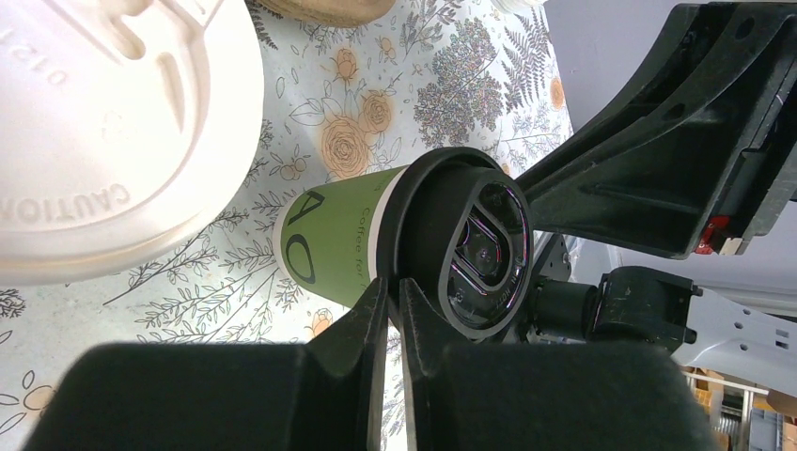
How far should you strafe to line up with the white lid?
(A) left: 2 inches
(B) right: 2 inches
Answer: (A)
Left or right of the gripper: the green paper cup at (327,225)?
(A) right
(B) left
Answer: (B)
If the gripper moves 3 inches in the direction it points, is it still short of the green paper cup at (327,225), or not?
(A) Yes
(B) No
Answer: (B)
